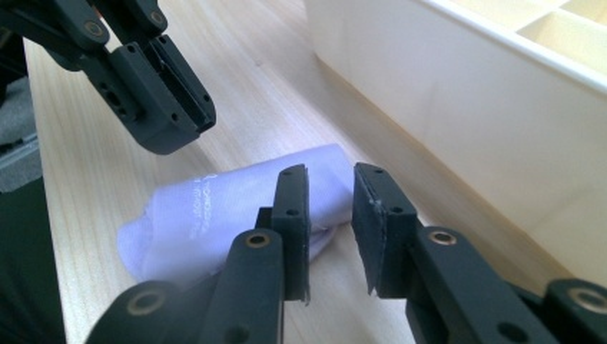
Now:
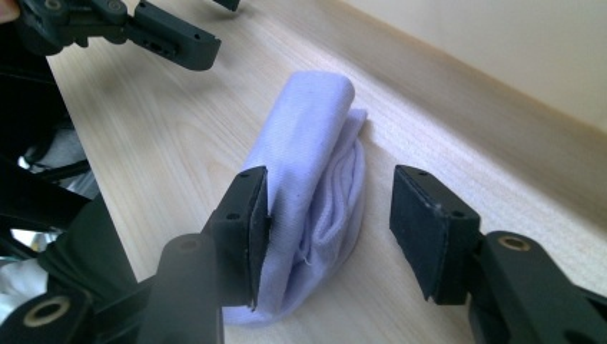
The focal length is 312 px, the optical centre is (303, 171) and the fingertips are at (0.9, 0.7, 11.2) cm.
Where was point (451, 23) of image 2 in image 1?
[435, 124]
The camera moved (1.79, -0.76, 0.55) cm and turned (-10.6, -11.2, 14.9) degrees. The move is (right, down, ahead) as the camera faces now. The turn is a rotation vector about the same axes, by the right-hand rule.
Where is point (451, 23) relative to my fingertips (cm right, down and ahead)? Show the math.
Same point in image 1: (435, 124)
Lens distortion: small
With the camera's turn undone = (435, 124) rotated by (10.6, 11.2, -14.9) degrees = (497, 6)
Parallax in x = 497 - 451 = 46 px
Pixels from centre = 497 - 303 = 194 px
Depth = (focal length * move right - pixels from centre * move ahead) / parallax = (312 * 1.79 - 194 * 0.55) / 46 = (558.48 - 106.7) / 46 = 451.78 / 46 = 9.8 cm
Right of the camera = (x - centre x) * depth / focal length = (451 - 303) * 9.8 / 312 = 4.6 cm
Down from the camera = (y - centre y) * depth / focal length = (23 - 171) * 9.8 / 312 = -4.6 cm
From the fingertips = (right, down, depth) - fingertips = (4.6, -4.6, 9.8) - (0.9, 0.7, 11.2) = (3.7, -5.3, -1.4) cm
Between the fingers? no
